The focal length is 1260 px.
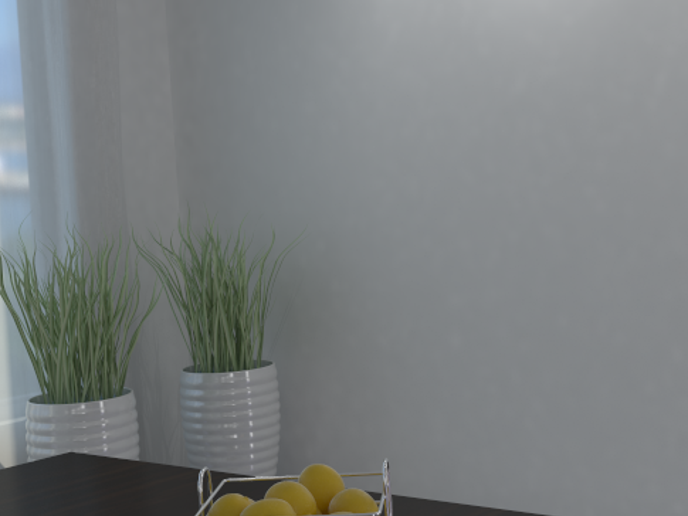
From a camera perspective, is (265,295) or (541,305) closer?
(541,305)

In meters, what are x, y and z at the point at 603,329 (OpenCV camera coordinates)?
(0.89, 0.24, 4.34)

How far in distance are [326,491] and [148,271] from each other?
13.7 ft

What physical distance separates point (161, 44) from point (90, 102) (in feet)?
1.84

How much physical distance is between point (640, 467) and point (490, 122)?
131 centimetres

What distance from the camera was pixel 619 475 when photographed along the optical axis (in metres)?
4.35

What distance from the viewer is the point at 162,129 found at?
560cm

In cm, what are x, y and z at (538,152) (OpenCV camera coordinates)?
(69, -37, 444)

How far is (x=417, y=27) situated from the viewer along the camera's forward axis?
4728mm

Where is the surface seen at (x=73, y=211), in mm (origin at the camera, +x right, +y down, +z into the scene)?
(-1105, -189, 5125)

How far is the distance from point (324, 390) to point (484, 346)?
83 cm

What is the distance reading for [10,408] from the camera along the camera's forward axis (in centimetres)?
486

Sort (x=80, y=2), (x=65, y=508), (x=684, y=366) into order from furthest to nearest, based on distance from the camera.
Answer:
1. (x=80, y=2)
2. (x=684, y=366)
3. (x=65, y=508)

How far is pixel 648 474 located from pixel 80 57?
2.78 metres

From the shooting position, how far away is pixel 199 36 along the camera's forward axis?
216 inches

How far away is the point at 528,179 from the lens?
4478 millimetres

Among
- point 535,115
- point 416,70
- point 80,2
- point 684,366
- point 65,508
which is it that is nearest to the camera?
point 65,508

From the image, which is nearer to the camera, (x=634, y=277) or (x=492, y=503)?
(x=634, y=277)

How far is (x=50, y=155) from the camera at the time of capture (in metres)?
5.00

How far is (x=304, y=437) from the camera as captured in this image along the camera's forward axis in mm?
5285

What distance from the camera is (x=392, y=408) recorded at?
497cm

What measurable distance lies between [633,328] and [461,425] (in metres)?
0.83

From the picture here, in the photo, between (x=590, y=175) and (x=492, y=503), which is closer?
(x=590, y=175)
